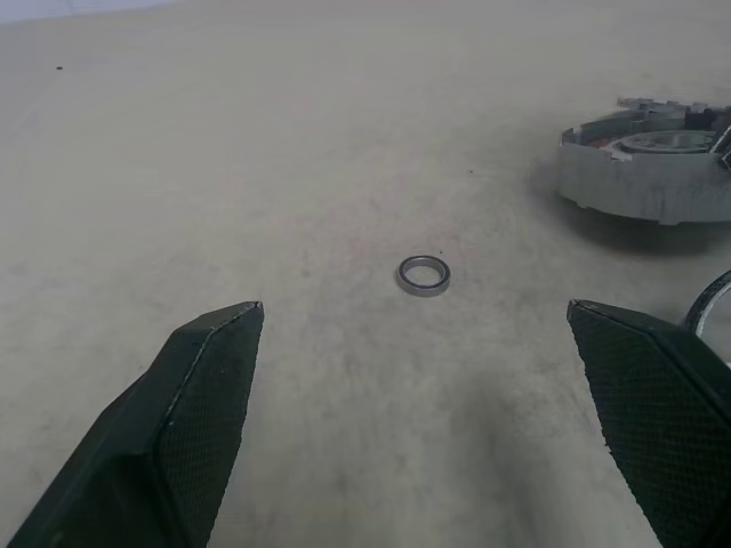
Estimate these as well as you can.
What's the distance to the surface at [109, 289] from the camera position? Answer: 14.4 cm.
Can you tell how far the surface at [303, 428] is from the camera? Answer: 10.8 cm.
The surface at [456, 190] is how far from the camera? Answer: 18.1 cm.
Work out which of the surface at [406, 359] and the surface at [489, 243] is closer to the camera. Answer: The surface at [406, 359].
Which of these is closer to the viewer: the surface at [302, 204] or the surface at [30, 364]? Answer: The surface at [30, 364].
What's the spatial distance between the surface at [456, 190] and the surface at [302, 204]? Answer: 6.2 cm.
